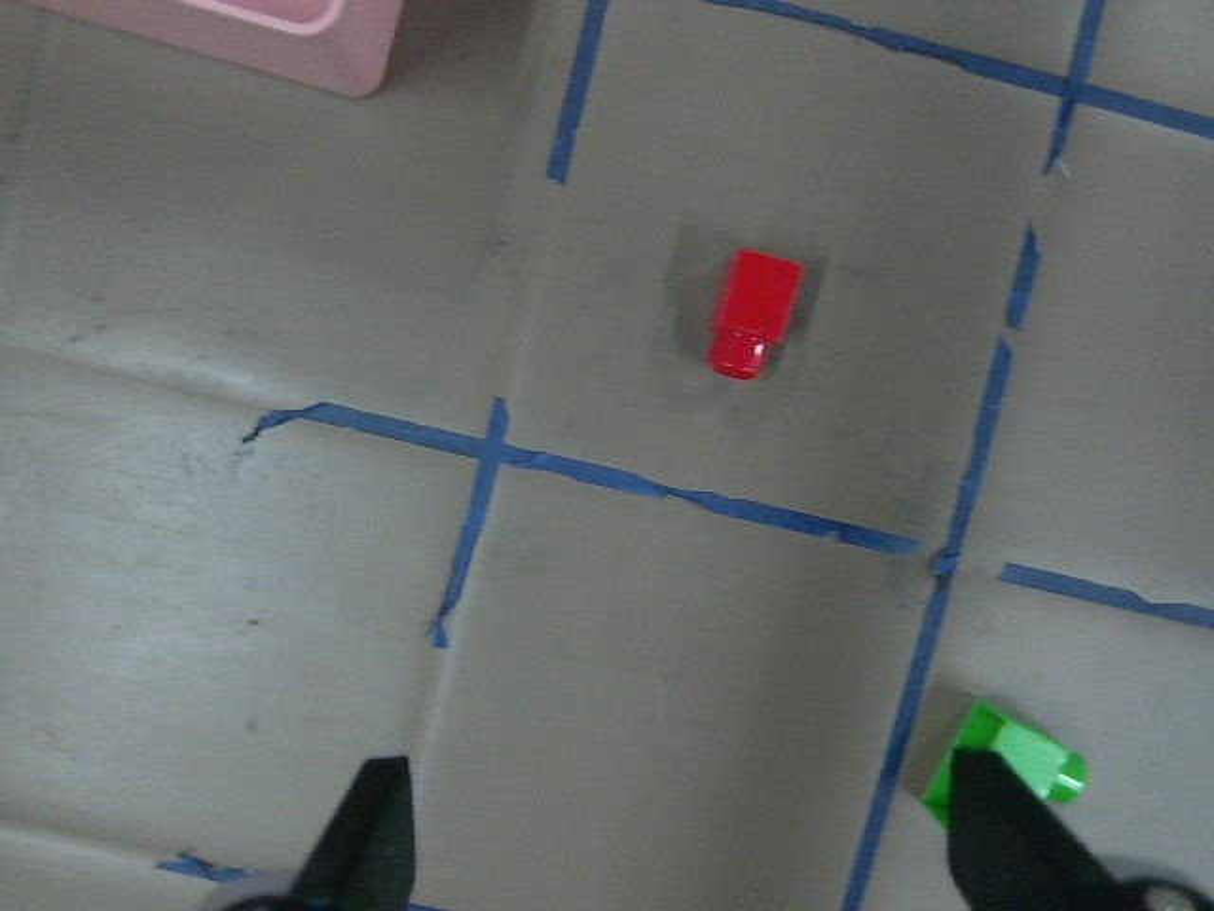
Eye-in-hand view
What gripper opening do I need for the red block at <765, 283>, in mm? 31 mm
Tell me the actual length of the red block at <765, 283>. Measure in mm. 57 mm
